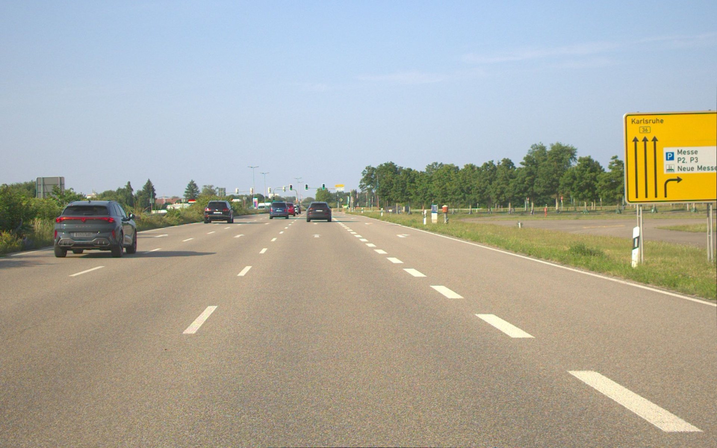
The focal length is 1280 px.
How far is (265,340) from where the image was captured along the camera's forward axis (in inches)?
566

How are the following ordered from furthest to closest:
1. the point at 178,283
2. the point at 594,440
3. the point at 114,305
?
the point at 178,283 → the point at 114,305 → the point at 594,440

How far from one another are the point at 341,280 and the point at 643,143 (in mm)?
9713

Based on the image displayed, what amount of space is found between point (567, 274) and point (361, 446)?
769 inches

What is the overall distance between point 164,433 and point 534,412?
9.09 feet

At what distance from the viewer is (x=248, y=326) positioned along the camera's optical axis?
52.3 ft

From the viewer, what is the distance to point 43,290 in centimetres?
2238

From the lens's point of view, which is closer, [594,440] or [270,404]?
[594,440]

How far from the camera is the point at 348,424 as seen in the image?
9019mm

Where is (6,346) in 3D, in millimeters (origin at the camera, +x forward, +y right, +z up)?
(13635, -3729, -1347)

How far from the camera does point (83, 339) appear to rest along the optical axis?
47.5 feet

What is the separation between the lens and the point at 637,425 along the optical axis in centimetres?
894

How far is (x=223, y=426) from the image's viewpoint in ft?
29.1

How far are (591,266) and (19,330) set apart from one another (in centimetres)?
1742

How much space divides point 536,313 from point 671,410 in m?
8.49

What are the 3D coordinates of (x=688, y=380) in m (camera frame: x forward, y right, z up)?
(11.18, 2.90, -1.40)

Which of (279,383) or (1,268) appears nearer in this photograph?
(279,383)

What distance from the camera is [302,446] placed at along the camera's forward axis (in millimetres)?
8137

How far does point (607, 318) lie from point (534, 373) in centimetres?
593

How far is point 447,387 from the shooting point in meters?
10.8

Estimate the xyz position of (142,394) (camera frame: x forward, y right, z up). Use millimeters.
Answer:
(10287, -1722, -1395)

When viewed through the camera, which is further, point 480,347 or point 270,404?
point 480,347

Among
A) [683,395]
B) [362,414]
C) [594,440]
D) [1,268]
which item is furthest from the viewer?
[1,268]
